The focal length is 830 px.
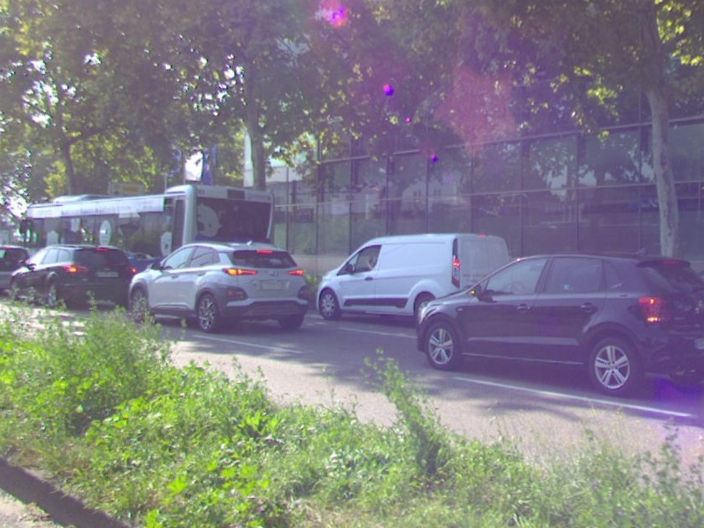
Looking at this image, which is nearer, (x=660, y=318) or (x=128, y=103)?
(x=660, y=318)

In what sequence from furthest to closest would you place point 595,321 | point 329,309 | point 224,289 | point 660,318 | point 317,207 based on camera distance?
point 317,207 → point 329,309 → point 224,289 → point 595,321 → point 660,318

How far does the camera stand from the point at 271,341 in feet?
44.5

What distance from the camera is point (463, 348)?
9.81 m

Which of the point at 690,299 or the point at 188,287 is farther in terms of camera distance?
the point at 188,287

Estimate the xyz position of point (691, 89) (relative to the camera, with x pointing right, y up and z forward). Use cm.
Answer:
(588, 293, 1363)

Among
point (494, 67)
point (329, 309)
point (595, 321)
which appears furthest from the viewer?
point (494, 67)

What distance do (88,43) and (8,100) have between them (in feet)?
42.3

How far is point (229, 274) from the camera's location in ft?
46.5

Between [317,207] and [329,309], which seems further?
[317,207]

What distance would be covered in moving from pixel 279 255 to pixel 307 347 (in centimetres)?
267

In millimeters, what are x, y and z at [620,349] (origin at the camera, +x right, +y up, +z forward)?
(2688, -842, 8100)

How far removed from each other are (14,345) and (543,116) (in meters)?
15.3

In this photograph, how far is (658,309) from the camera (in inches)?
298

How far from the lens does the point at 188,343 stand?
13.1 meters

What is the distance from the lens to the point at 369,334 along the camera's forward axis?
1537 cm

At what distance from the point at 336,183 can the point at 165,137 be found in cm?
1394

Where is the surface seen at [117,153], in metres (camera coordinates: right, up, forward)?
(-11.43, 5.42, 43.37)

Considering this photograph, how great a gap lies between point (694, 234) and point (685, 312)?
31.6m

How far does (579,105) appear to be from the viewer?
21.3 metres

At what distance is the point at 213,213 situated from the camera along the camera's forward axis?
21921 mm

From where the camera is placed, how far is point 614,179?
32.5 meters

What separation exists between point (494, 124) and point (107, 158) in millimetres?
28543
